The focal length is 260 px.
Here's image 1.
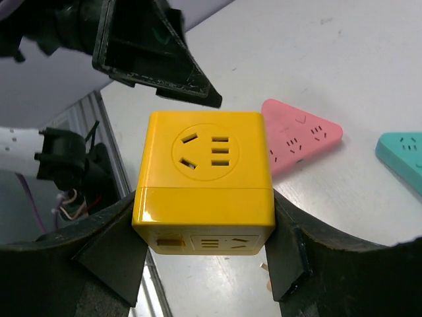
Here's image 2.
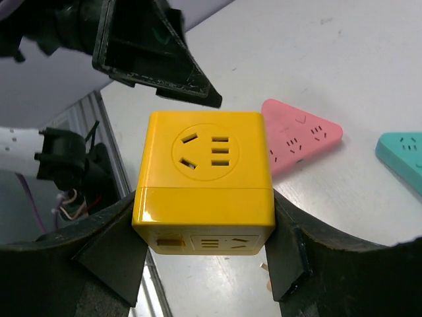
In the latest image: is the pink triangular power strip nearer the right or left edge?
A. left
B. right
B

